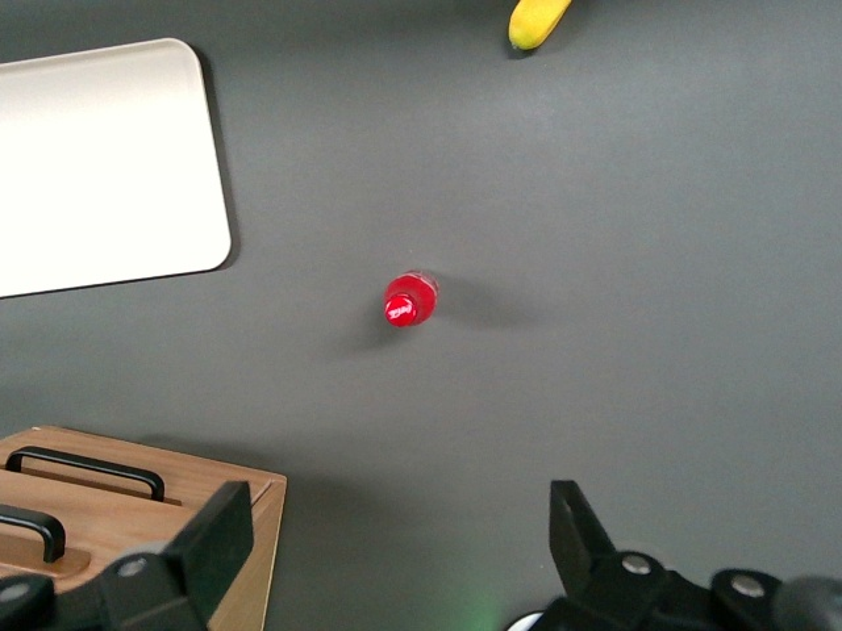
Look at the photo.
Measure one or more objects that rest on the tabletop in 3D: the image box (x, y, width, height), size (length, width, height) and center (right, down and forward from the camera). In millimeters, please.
red bottle: [383, 271, 55, 56], [47, 45, 153], [-8, -21, 529] mm

